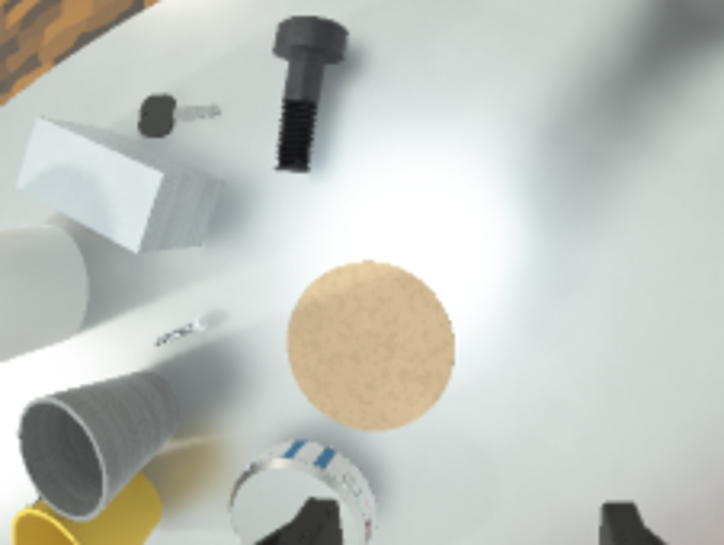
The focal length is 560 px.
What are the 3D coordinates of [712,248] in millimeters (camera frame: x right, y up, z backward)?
(183, 18, -255)

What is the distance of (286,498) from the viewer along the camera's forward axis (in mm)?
291

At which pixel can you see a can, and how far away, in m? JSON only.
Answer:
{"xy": [299, 479], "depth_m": 0.288}

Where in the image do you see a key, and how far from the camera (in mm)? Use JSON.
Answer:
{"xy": [168, 113], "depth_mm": 325}

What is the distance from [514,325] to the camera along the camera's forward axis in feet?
0.939

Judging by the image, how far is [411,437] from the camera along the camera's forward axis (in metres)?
0.306

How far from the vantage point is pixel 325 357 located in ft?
1.018

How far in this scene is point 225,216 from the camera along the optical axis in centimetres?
32.3

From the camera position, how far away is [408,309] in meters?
0.296

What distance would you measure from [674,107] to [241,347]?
0.908ft

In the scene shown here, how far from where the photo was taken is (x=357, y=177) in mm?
302

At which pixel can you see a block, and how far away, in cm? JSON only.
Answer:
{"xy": [120, 187], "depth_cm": 26.7}

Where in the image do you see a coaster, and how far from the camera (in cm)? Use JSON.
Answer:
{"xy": [370, 344], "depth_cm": 30.3}

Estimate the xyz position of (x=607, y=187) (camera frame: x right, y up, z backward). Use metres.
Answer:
(0.124, 0.047, -0.268)

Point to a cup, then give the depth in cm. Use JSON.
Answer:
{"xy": [113, 427], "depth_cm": 27.1}

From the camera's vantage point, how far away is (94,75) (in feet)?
1.123

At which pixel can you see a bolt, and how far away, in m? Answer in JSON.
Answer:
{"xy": [305, 81], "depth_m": 0.276}
